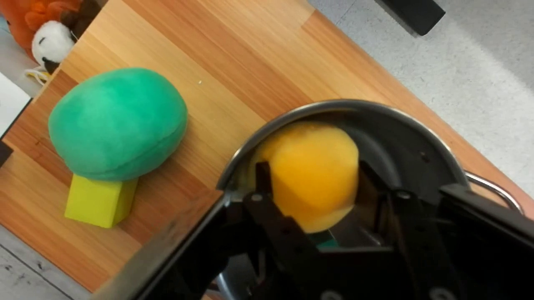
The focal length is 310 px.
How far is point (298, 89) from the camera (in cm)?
20.6
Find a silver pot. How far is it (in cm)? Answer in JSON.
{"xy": [400, 137], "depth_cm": 18.6}
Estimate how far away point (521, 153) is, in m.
0.810
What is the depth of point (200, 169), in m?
0.211
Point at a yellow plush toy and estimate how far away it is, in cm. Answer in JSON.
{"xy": [319, 183], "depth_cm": 15.5}
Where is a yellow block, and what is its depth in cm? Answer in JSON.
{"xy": [94, 202], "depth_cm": 18.1}
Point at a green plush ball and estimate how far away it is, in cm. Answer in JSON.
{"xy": [121, 125], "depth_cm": 14.9}
